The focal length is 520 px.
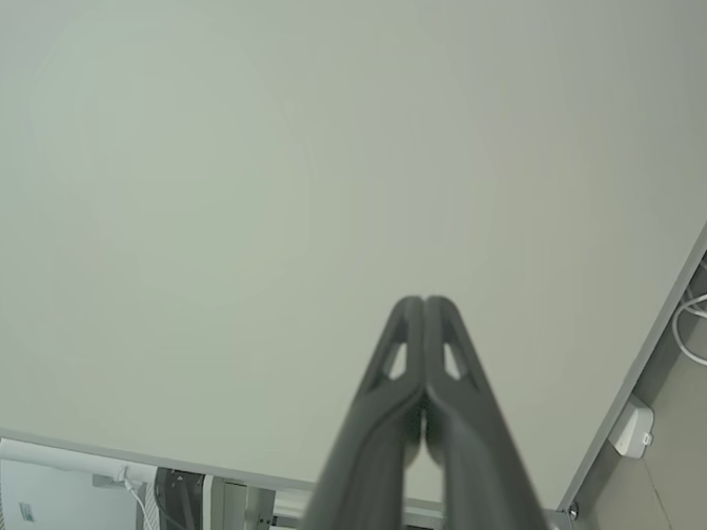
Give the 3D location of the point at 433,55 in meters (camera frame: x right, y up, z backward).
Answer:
(0.095, 0.249, -0.610)

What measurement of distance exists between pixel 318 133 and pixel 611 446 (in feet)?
2.629

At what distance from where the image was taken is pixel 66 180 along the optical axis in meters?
0.738

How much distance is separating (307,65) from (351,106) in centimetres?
6.9

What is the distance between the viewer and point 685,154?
2.035 feet

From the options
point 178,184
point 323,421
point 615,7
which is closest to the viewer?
point 615,7

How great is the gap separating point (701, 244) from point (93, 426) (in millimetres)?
1032

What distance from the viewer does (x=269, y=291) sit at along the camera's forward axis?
0.784 m

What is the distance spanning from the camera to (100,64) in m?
0.663

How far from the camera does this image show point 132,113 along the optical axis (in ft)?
2.251

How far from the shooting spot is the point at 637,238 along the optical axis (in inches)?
26.70

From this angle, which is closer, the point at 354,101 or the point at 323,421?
the point at 354,101

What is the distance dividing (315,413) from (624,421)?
544 millimetres

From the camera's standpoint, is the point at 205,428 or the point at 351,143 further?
the point at 205,428

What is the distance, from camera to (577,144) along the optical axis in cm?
63.3

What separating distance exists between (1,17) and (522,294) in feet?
2.421

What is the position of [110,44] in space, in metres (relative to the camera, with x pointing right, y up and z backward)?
(-0.282, 0.259, -0.651)

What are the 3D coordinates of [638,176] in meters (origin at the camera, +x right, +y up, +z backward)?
(0.376, 0.120, -0.641)

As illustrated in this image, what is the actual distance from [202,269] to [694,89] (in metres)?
0.702

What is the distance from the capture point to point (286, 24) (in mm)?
618

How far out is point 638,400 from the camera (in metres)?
0.857

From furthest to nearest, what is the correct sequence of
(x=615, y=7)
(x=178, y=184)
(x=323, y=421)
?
(x=323, y=421)
(x=178, y=184)
(x=615, y=7)
